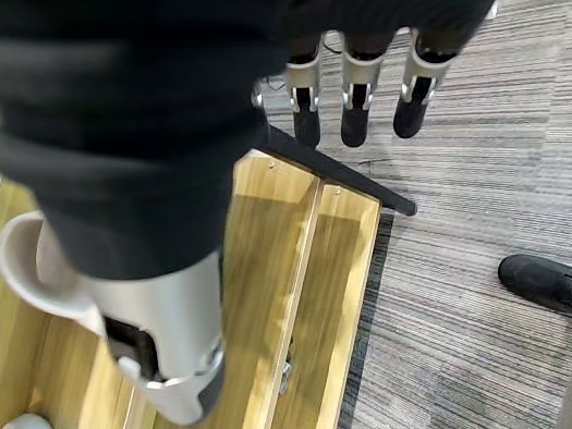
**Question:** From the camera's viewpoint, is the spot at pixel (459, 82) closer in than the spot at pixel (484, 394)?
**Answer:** No.

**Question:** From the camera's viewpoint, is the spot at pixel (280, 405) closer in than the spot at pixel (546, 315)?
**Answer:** No.

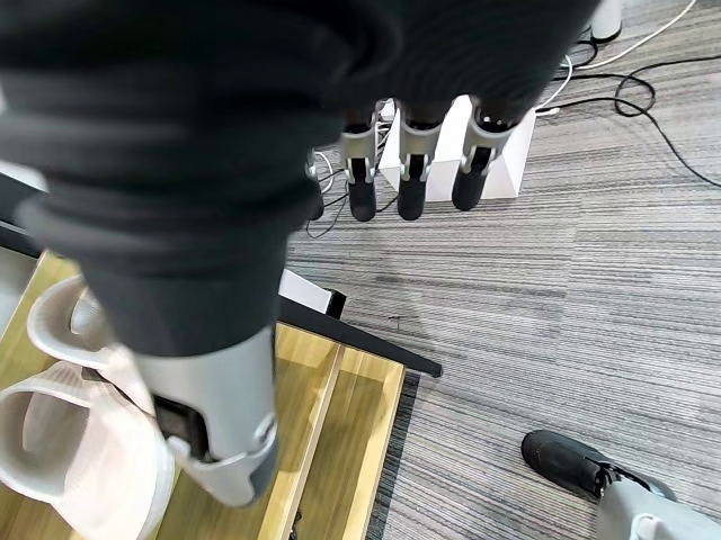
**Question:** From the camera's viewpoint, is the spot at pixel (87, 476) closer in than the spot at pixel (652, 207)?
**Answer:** Yes.

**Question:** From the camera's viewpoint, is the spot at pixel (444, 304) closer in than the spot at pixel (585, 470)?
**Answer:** No.

